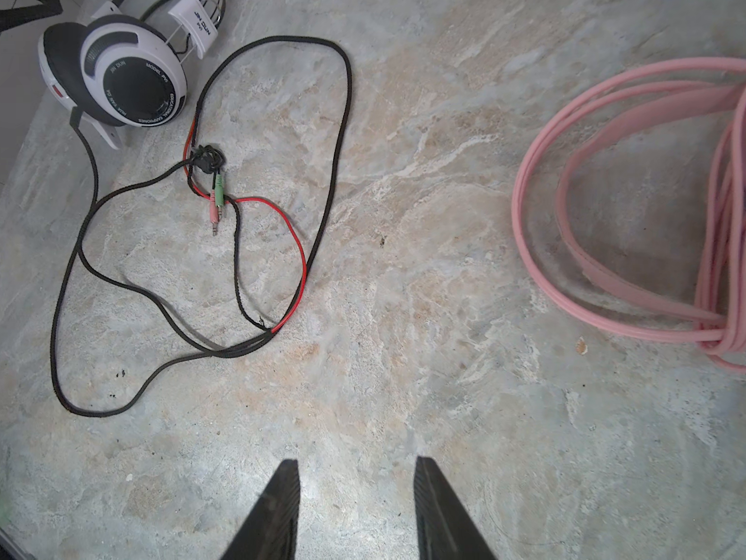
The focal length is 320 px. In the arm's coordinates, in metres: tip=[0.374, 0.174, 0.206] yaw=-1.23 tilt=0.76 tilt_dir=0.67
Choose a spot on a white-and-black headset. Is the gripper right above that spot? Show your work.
White-and-black headset: at (112, 70)
Where the gripper would land: (418, 411)
Error right in the image ≈ -0.280 m
Error up in the image ≈ 0.308 m
Image right, in the arm's axes = (cos(yaw), sin(yaw)) = (cos(-1.23), sin(-1.23)) = (0.334, -0.942)
Image up, in the arm's axes = (-sin(yaw), cos(yaw)) = (0.942, 0.334)
Move = error right · image right + error up · image up = -0.280 · (0.334, -0.942) + 0.308 · (0.942, 0.334) = (0.197, 0.367) m
Goal = tip + move = (0.374, 0.174) + (0.197, 0.367) = (0.571, 0.541) m
Distance to move = √(0.197² + 0.367²) = 0.417 m
Lined up (within 0.02 m)? 0.417 ≥ 0.02, so no
